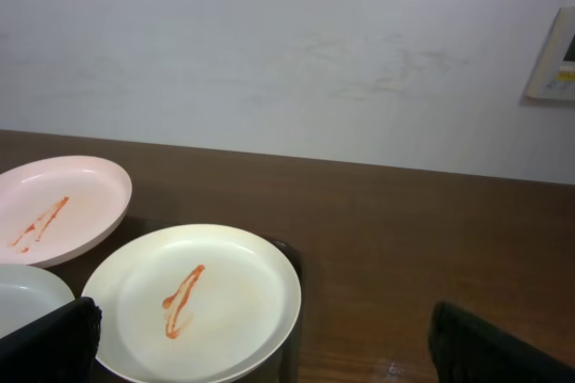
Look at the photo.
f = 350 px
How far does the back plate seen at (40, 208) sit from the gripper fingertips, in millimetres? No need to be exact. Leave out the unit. 407
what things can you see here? plates with reddish smears, a dark tray, a brown wooden table, a pale wall, a wall-mounted device and dark gripper fingers
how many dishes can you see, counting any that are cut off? there are three dishes in view.
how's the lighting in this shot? a bit dim but clear enough
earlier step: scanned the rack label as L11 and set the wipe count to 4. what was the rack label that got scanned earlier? the rack label was L11.
